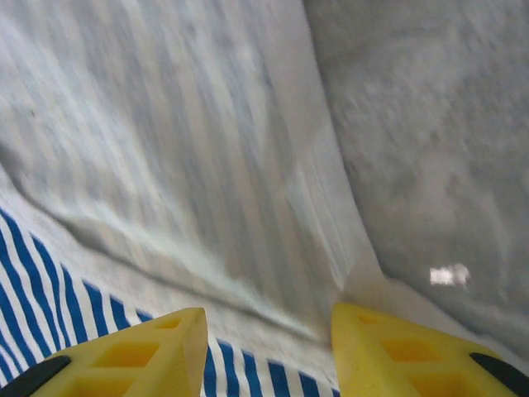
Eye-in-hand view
In this image, is the striped cloth at column 52, row 310 less than 0.2 m from the tips of the fingers? Write 1 for yes and 0 for no.
=> 1
